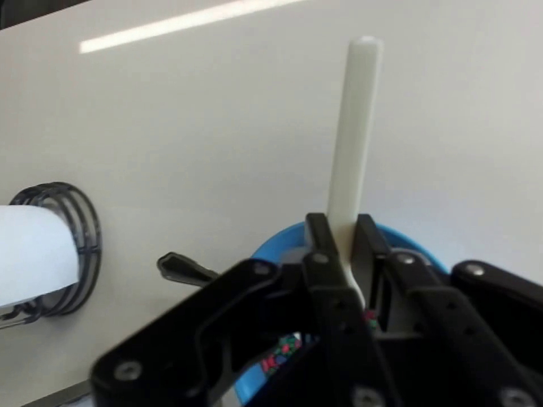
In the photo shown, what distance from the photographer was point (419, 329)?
0.099 m

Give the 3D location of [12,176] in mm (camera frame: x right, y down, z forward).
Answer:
(-360, -38, 569)

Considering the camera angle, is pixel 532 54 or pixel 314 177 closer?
pixel 532 54

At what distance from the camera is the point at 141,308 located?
1.456ft

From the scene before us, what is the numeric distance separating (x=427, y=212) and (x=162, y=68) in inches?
11.93

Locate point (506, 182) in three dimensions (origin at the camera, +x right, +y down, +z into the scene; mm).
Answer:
(159, -14, 284)

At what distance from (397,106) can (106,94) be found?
1.092ft

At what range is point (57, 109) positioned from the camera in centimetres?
52.4

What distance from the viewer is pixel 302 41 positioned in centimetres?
35.9

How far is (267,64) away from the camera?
1.231 ft

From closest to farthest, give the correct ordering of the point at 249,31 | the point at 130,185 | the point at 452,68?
the point at 452,68 < the point at 249,31 < the point at 130,185

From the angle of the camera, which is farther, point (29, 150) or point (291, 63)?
point (29, 150)

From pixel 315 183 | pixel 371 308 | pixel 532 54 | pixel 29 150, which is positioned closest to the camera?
pixel 371 308

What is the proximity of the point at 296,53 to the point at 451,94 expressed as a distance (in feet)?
0.440

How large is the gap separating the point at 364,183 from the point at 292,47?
0.450 feet

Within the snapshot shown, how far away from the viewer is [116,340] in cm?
46.1

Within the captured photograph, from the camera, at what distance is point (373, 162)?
0.327m

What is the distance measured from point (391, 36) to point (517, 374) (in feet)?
0.982

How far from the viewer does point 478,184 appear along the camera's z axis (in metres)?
0.292

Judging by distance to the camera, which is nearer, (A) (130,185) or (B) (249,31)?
(B) (249,31)

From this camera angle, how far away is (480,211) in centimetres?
29.1

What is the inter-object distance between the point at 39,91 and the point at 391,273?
0.567 m

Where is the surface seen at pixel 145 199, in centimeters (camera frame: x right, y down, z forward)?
(-13.6, -0.4, 44.5)
